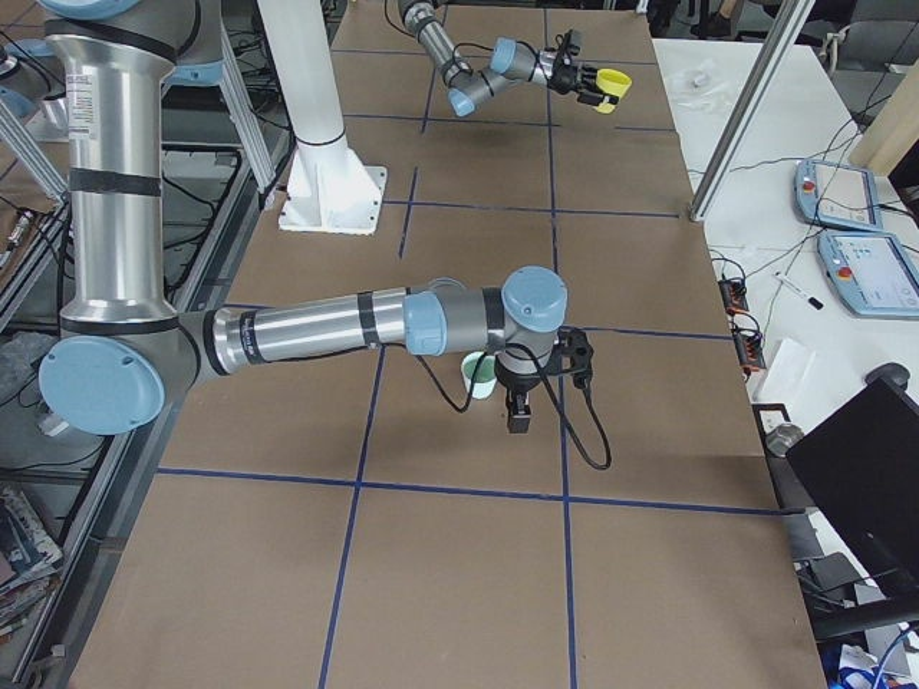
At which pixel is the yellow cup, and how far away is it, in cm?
(608, 79), 132.3 cm
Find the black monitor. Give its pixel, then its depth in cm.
(862, 461), 82.3 cm
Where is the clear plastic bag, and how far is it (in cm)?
(695, 85), 196.0 cm
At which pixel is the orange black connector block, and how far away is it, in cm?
(747, 333), 129.4 cm
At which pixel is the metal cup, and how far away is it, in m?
(783, 435), 1.098 m
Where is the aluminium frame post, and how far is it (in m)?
(787, 23), 1.016 m
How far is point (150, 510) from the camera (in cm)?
99.4
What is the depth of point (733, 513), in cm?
99.0
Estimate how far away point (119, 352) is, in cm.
55.2
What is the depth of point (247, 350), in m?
0.729
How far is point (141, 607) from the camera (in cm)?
90.1
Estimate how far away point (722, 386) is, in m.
1.148
